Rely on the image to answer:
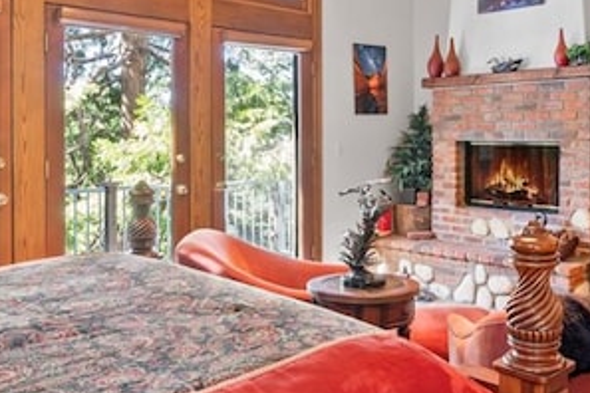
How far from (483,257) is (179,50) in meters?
2.67

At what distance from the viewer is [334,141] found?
546 cm

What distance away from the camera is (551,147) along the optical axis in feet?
15.6

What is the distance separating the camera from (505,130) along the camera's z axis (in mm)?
4923

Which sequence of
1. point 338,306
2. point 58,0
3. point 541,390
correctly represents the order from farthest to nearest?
1. point 58,0
2. point 338,306
3. point 541,390

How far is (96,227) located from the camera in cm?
437

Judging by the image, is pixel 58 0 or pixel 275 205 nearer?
pixel 58 0

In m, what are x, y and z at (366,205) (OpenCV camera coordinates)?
(0.32, 0.04, 2.81)

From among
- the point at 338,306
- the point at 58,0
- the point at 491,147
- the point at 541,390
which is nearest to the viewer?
the point at 541,390

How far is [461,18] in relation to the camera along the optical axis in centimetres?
529

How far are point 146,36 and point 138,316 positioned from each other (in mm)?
3086

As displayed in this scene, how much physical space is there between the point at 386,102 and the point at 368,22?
0.74 meters

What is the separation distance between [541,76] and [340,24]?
1788 millimetres

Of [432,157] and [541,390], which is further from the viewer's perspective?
[432,157]

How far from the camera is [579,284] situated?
14.0 feet

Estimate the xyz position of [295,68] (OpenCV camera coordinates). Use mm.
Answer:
(12, -1059, 5267)

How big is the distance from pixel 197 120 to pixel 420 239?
83.7 inches

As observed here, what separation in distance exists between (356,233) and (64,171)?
2136 millimetres

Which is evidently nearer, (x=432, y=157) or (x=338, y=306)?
(x=338, y=306)

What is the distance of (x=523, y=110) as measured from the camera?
4.78 metres

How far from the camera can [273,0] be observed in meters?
4.98

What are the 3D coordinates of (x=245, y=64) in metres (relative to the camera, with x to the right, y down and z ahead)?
(-0.36, -1.02, 4.96)

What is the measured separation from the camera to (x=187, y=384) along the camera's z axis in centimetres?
128
